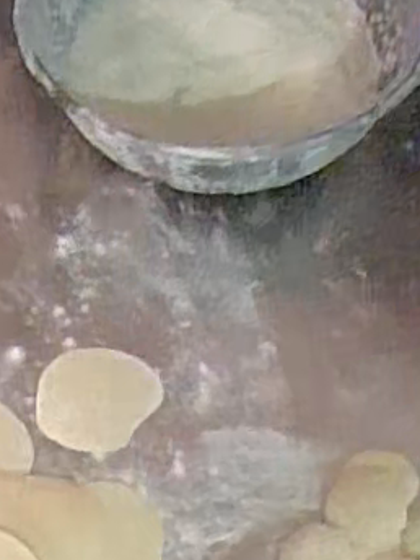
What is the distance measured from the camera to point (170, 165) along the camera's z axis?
0.509 metres

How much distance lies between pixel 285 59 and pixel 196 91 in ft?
0.181

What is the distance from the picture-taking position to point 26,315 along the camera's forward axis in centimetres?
53.6

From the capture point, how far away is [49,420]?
508 millimetres

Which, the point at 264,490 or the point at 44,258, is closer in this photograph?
the point at 264,490

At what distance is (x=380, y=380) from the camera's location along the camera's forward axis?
52.5 centimetres

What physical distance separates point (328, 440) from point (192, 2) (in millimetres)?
281

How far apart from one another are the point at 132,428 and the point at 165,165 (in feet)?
0.443

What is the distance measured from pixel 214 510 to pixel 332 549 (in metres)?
0.060

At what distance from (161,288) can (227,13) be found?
0.604 ft

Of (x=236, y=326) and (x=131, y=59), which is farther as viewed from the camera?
(x=131, y=59)

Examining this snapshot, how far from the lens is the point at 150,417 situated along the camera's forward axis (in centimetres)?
51.2

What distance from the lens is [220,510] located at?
1.602 ft

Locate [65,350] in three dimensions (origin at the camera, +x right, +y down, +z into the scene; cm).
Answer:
(-7.7, 3.8, 52.9)

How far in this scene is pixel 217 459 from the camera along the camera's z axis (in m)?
0.503

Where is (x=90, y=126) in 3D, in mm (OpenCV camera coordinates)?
(-62, -79, 517)

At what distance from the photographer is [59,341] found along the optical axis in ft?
1.746

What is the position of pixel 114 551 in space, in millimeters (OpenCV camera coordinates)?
(-45, 129, 471)

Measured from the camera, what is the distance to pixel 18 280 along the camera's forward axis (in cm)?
55.2

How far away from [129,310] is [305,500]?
0.454 ft
